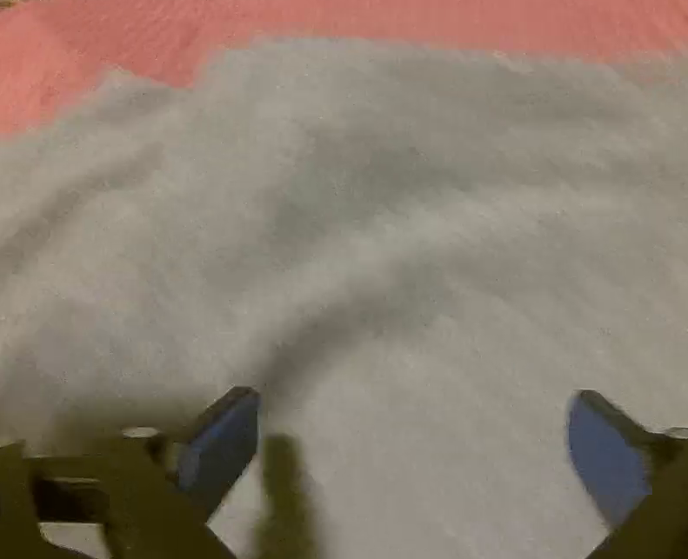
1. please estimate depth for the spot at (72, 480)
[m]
Approximately 0.084m
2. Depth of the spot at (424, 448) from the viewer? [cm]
Approximately 15.9cm
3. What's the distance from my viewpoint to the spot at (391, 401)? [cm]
Approximately 17.0cm
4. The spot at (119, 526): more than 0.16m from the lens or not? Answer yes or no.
No
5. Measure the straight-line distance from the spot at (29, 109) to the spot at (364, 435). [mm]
Approximately 423mm
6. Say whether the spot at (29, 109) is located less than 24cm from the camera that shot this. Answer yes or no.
No
